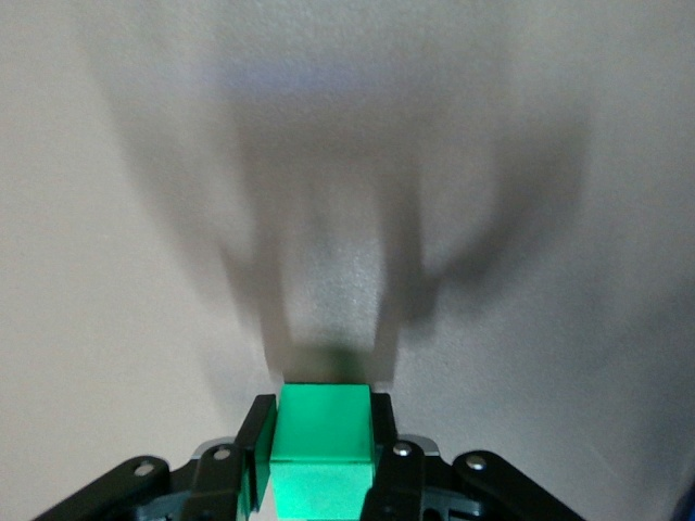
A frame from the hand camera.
The point at (x=316, y=48) or the point at (x=91, y=169), which one's closer?
point at (x=316, y=48)
Need depth of the point at (x=504, y=268) from the camera. Use centimetres. Digits only.
14.3
Has the point at (x=508, y=449) got more than 30cm of space between it and the camera? True or false?
false
What's the z-distance of the point at (x=577, y=278) from the camera? Use centimetres. Digits only.
14.2
Which is nearer to us in this shot, the point at (x=136, y=410) or the point at (x=249, y=194)?
point at (x=249, y=194)
The point at (x=504, y=268) to the point at (x=91, y=169), how far? Use centimetres. Digits only.
14.0
What's the spatial distance between the point at (x=508, y=449) and the point at (x=577, y=278)? Use centimetres. Digits only.
8.7
